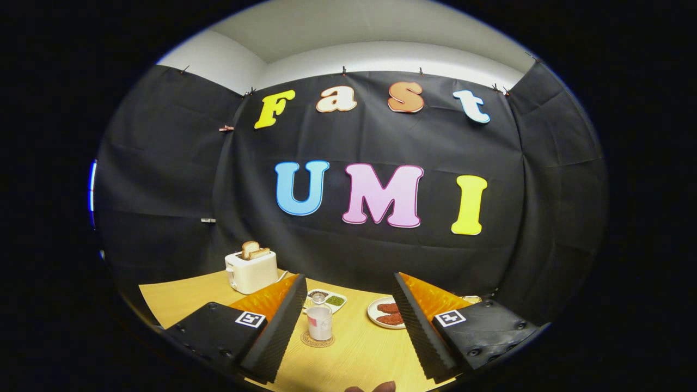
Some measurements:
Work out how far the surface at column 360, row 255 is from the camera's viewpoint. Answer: roughly 75.9 centimetres
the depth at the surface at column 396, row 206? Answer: roughly 72.9 centimetres
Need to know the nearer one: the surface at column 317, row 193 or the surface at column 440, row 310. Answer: the surface at column 440, row 310
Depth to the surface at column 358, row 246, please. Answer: roughly 76.2 centimetres
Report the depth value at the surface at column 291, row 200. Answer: roughly 85.3 centimetres
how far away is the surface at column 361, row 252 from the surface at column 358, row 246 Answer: roughly 3.4 centimetres
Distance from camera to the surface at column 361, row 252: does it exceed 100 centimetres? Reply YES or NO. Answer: NO
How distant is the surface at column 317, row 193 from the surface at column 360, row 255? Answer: roughly 37.8 centimetres
